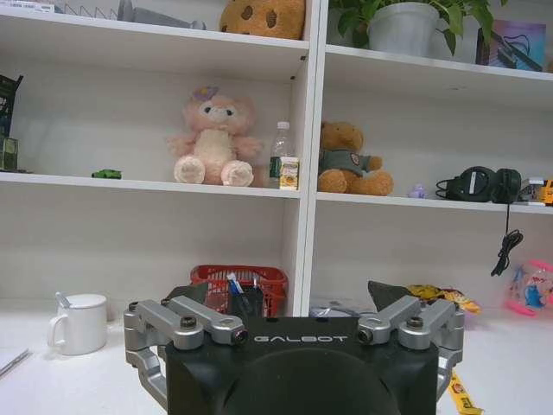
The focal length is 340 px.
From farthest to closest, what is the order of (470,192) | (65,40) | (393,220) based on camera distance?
(393,220) → (470,192) → (65,40)

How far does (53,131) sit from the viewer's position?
3.070 feet

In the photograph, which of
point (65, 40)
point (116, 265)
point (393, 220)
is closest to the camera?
point (65, 40)

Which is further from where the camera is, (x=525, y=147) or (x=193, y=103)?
(x=525, y=147)

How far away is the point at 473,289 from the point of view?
111.4 centimetres

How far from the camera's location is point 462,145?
1088mm

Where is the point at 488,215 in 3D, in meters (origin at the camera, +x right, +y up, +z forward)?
(0.709, -0.017, 1.098)

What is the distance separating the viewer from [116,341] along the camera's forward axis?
0.713 metres

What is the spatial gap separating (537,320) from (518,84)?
2.303ft

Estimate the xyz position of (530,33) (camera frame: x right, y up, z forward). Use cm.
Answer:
(70.8, 48.5, 91.8)

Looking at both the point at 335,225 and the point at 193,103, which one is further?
the point at 335,225

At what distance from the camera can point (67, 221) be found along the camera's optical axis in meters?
0.950

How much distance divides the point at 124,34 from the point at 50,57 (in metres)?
0.312

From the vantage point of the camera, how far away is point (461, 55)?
1042mm

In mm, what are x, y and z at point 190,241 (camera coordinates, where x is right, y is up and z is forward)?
(-240, -92, 995)

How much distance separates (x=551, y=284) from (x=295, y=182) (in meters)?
0.882

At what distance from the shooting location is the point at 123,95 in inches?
37.53

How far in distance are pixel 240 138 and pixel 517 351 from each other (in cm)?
85.1

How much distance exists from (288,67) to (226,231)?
19.19 inches

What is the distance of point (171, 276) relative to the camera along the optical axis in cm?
99.2

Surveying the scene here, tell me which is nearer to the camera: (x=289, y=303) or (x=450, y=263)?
(x=289, y=303)

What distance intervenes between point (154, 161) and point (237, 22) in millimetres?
440

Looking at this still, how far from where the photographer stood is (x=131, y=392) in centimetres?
53.9
